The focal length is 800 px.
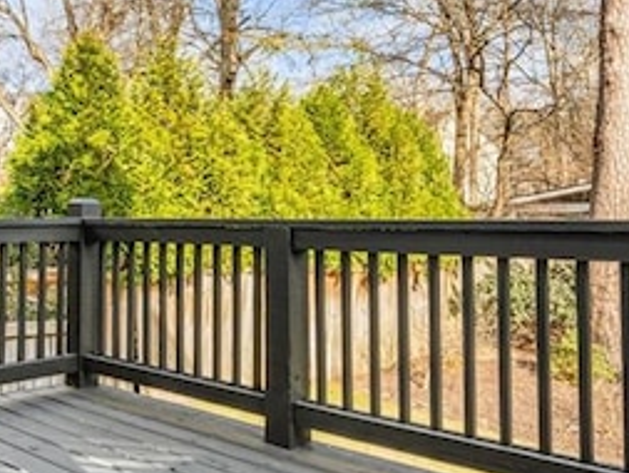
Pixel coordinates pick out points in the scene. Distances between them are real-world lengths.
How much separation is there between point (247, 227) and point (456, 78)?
34.8 feet

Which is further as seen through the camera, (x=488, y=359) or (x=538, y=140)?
(x=538, y=140)

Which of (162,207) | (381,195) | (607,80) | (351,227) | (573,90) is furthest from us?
(573,90)

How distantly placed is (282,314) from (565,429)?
17.2ft

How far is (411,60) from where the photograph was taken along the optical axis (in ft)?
45.0

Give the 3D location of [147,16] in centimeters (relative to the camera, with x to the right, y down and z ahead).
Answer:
(-272, -356, 1265)

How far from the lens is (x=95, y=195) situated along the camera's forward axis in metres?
6.19

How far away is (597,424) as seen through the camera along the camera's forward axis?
26.3 feet

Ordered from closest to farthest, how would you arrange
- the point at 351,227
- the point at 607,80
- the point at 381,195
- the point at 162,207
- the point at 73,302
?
the point at 351,227 → the point at 73,302 → the point at 162,207 → the point at 607,80 → the point at 381,195

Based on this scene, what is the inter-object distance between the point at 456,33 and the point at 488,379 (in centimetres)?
602

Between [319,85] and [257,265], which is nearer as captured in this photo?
[257,265]

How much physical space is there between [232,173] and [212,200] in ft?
1.12

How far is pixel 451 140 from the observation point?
16.5 m

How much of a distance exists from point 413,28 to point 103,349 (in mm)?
10413

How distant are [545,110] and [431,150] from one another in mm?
3517

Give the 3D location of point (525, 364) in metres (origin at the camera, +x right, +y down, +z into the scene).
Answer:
(2.30, 1.46, 9.73)

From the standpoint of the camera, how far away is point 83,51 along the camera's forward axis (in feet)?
20.6

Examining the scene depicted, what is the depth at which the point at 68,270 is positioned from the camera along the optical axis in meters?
4.19

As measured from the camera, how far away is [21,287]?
3.79 metres

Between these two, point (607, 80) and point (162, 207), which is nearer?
point (162, 207)

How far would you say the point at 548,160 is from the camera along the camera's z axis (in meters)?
17.1

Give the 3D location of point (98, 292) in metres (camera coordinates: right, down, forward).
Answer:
(-1.19, 0.31, 4.21)

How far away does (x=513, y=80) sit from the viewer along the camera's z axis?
46.4 ft
